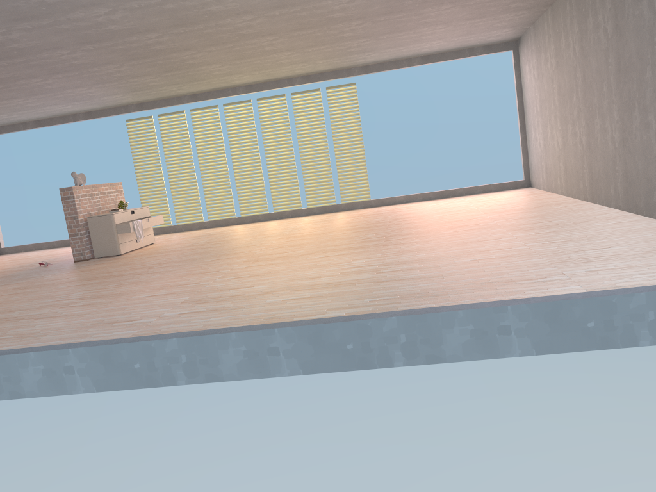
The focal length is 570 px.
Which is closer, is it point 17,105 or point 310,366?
point 310,366

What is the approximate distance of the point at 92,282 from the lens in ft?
19.4

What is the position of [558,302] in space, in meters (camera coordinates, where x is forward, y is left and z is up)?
(2.45, -1.00, -0.24)

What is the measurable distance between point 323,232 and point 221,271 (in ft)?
7.32

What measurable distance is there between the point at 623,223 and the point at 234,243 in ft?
15.4

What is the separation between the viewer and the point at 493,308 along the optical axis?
98.1 inches

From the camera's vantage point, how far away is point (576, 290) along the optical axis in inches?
121

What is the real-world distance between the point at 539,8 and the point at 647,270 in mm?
5266

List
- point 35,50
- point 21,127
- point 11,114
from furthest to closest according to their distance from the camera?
point 21,127 > point 11,114 > point 35,50

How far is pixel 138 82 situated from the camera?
852 centimetres

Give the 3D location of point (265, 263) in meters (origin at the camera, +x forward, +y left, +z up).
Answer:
(5.52, 0.61, -0.17)

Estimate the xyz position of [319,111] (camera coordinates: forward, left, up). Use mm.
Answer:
(10164, 143, 2401)

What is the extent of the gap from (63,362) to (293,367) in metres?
1.16

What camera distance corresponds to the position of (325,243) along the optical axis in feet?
20.9

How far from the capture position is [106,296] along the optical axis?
4.95 metres

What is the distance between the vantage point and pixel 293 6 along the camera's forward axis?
5.71 metres

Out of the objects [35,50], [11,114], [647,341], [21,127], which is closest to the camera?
[647,341]

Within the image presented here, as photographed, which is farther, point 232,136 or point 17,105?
point 232,136

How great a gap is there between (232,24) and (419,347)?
473 cm

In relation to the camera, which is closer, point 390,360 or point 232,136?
point 390,360

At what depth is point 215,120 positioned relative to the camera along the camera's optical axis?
34.3ft

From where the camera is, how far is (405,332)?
8.41 ft

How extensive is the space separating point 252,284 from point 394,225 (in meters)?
2.96
